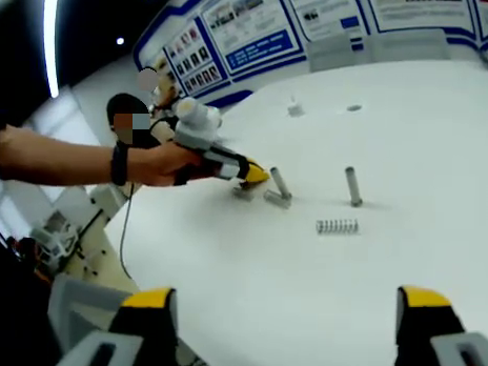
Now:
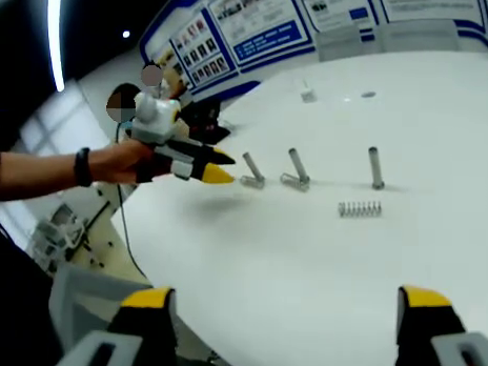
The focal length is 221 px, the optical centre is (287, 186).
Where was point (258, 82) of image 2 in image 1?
[249, 92]
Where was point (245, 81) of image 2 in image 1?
[237, 90]
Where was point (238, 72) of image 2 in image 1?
[230, 81]
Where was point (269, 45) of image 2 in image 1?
[261, 54]
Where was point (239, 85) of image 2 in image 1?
[231, 94]
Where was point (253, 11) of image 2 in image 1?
[246, 19]
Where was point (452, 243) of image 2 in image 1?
[427, 260]
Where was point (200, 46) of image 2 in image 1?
[193, 55]
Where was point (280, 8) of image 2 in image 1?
[272, 18]
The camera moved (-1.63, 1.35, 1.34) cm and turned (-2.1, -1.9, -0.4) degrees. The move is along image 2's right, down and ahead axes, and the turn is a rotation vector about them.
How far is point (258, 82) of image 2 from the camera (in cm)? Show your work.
In image 1: (249, 92)
Lens distortion: too large to triangulate
Estimated depth ≈ 272.6 cm
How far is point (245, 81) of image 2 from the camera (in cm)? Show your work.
In image 1: (237, 90)
Lens distortion: too large to triangulate
Estimated depth ≈ 280.6 cm
